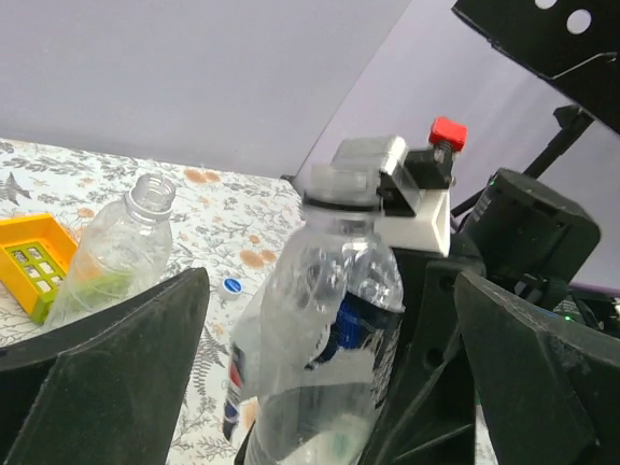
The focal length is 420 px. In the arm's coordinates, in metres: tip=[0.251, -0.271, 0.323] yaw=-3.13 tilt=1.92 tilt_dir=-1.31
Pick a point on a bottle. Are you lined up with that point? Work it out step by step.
Bottle: pixel (330, 306)
Spot straight below the gripper: (332, 281)
Gap right in the image ≈ 0.002 m
Gap up in the image ≈ -0.009 m
Image right, in the arm's axes = (cos(yaw), sin(yaw)) = (cos(-3.13), sin(-3.13)) = (-1.000, -0.012)
Image up, in the arm's axes = (-sin(yaw), cos(yaw)) = (0.012, -1.000)
Move = gap right · image right + gap up · image up = 0.002 · (-1.000, -0.012) + (-0.009) · (0.012, -1.000) = (-0.002, 0.009) m
Target = tip + move = (0.251, -0.271) + (-0.002, 0.009) = (0.249, -0.262) m
Distance to move = √((-0.002)² + 0.009²) = 0.009 m
Lined up (within 0.02 m)? 0.009 < 0.02, so yes
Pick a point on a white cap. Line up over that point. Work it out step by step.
White cap: pixel (230, 285)
Spot straight below the gripper: (332, 281)
Gap right in the image ≈ 0.011 m (as if seen from straight overhead; perspective puts the point's pixel left of the landing spot)
Gap up in the image ≈ 0.345 m
Image right, in the arm's axes = (cos(yaw), sin(yaw)) = (cos(-3.13), sin(-3.13)) = (-1.000, -0.012)
Image up, in the arm's axes = (-sin(yaw), cos(yaw)) = (0.012, -1.000)
Move = gap right · image right + gap up · image up = 0.011 · (-1.000, -0.012) + 0.345 · (0.012, -1.000) = (-0.007, -0.345) m
Target = tip + move = (0.251, -0.271) + (-0.007, -0.345) = (0.244, -0.616) m
Distance to move = √((-0.007)² + (-0.345)²) = 0.345 m
Already lined up (within 0.02 m)? 0.345 ≥ 0.02, so no
